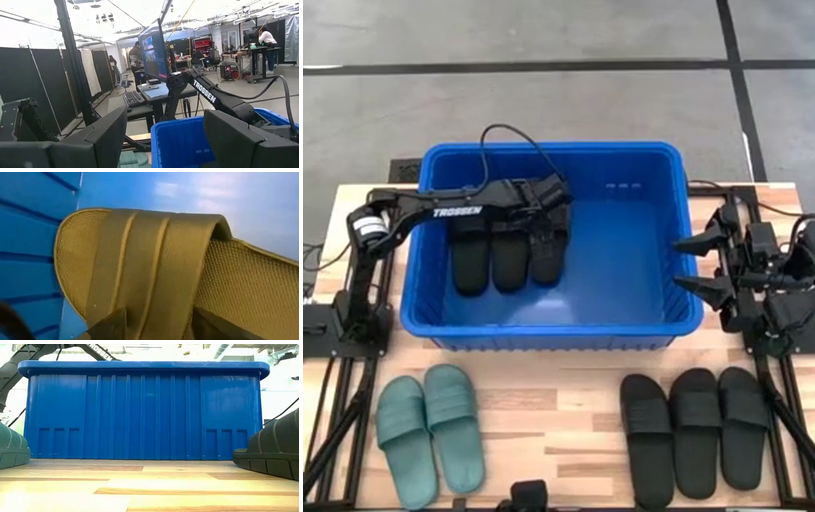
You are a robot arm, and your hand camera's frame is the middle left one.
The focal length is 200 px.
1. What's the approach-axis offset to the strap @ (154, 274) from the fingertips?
0.3 in
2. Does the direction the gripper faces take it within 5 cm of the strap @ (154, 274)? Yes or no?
Yes
